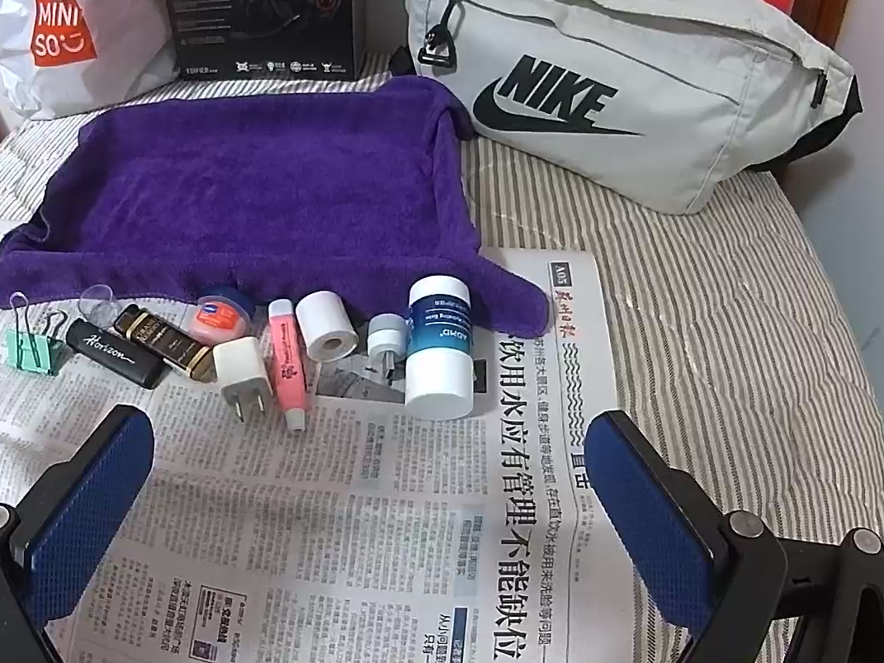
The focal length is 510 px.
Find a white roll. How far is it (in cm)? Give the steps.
Location: (326, 324)
Edges: (309, 295), (338, 360)
Span in pixels = √((338 - 309)² + (360 - 295)²) = 71 px
Actual span ≈ 4.1 cm
Depth = focal length · actual span / span in pixels = 510 · 4.1 / 71 = 29.5 cm
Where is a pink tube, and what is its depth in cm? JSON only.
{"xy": [288, 364], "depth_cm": 28.1}
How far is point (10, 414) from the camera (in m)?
0.258
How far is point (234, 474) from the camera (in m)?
0.244
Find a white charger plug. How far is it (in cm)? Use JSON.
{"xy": [243, 375], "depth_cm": 26.2}
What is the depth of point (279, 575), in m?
0.207
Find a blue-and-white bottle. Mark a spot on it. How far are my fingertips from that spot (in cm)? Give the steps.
Where the fingertips would meet: pixel (374, 404), depth ≈ 12.9 cm
Blue-and-white bottle: pixel (437, 348), depth ≈ 26.0 cm
Ahead = object depth - fingertip depth = 26.0 - 12.9 = 13.1 cm
Right of the fingertips ≈ 3.4 cm
Down from the fingertips ≈ 0.7 cm
Distance = √(ahead² + right² + down²) = √(13.1² + 3.4² + 0.7²) = 13.6 cm
